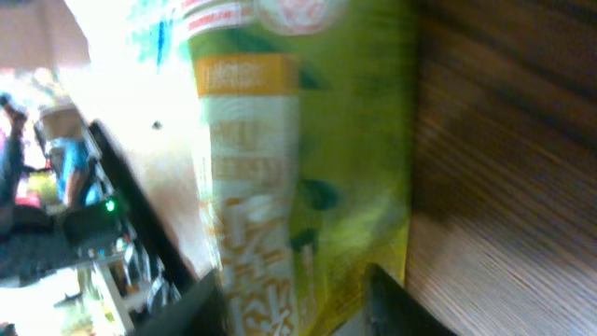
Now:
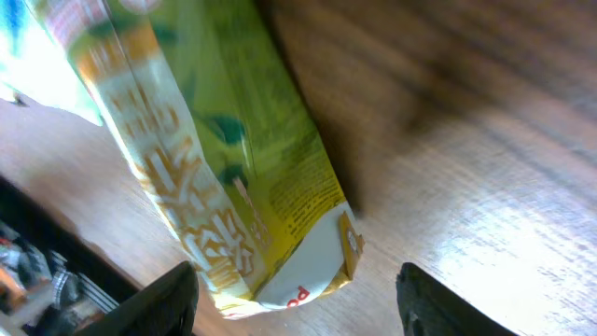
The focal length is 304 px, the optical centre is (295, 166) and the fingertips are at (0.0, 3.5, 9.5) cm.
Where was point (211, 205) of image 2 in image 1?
[271, 271]
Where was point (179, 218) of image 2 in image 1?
[235, 277]
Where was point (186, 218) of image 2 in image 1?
[241, 279]
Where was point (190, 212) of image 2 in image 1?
[248, 273]
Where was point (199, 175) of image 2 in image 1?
[273, 234]
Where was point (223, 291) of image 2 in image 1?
out of view
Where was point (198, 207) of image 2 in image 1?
[258, 270]
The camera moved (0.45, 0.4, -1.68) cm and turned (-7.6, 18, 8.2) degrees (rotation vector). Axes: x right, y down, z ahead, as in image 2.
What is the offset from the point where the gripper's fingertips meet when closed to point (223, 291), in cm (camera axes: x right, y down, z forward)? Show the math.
In image 1: out of view, so can't triangulate
Estimated depth ≈ 9.2 cm
Right of the camera = (x − centre x) × depth ÷ focal length = (223 − 295) × 9.2 ÷ 304 = -2.2 cm
Down from the camera = (y − centre y) × depth ÷ focal length = (291 − 166) × 9.2 ÷ 304 = 3.8 cm
Offset = (right, down, depth) − fingertips = (-2.2, 3.8, 9.2) − (0.0, 3.5, 9.5) = (-2.2, 0.3, -0.3) cm
If I closed now, would that point be between the fingertips? maybe
